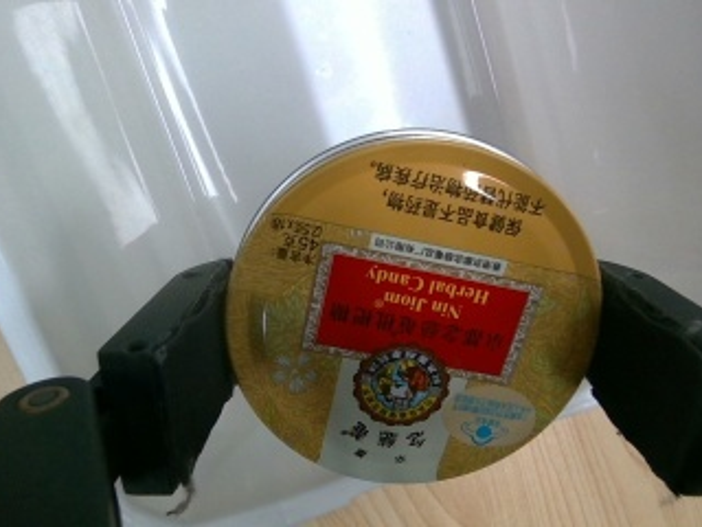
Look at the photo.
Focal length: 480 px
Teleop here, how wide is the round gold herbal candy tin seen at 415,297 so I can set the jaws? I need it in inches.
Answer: Around 2.3 in.
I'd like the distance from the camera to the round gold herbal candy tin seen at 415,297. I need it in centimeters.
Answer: Around 7.4 cm.
